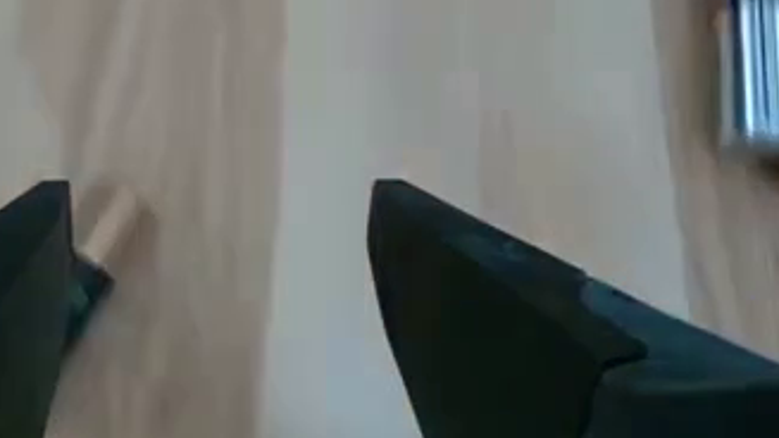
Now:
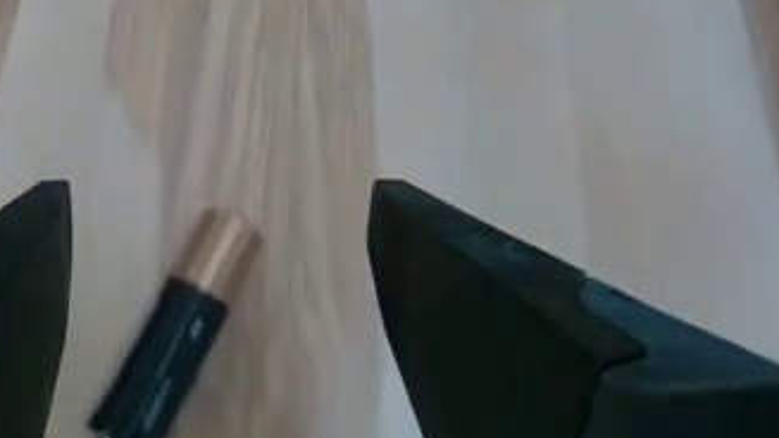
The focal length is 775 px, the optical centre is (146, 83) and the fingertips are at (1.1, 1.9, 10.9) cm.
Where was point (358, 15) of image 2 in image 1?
out of view
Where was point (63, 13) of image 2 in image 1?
out of view
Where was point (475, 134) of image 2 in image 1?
[380, 117]
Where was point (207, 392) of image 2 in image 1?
[90, 362]
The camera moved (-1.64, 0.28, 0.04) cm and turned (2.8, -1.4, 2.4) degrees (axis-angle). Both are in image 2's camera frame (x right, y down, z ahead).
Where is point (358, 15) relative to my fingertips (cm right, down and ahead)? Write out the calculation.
Match in image 1: out of view, so can't triangulate
Estimated depth ~ 18.8 cm
Right of the camera = (x - centre x) * depth / focal length = (358 - 146) * 18.8 / 775 = 5.1 cm
Down from the camera = (y - centre y) * depth / focal length = (15 - 83) * 18.8 / 775 = -1.6 cm
From the fingertips = (right, down, depth) - fingertips = (5.1, -1.6, 18.8) - (1.1, 1.9, 10.9) = (4.0, -3.5, 7.9) cm
Would the fingertips close on that exact spot? no
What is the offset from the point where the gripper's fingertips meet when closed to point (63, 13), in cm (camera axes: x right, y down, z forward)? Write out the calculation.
Match in image 1: out of view, so can't triangulate
Estimated depth ~ 19.1 cm
Right of the camera = (x - centre x) * depth / focal length = (63 - 146) * 19.1 / 775 = -2.0 cm
Down from the camera = (y - centre y) * depth / focal length = (13 - 83) * 19.1 / 775 = -1.7 cm
From the fingertips = (right, down, depth) - fingertips = (-2.0, -1.7, 19.1) - (1.1, 1.9, 10.9) = (-3.1, -3.6, 8.2) cm
Would the fingertips close on that exact spot? no
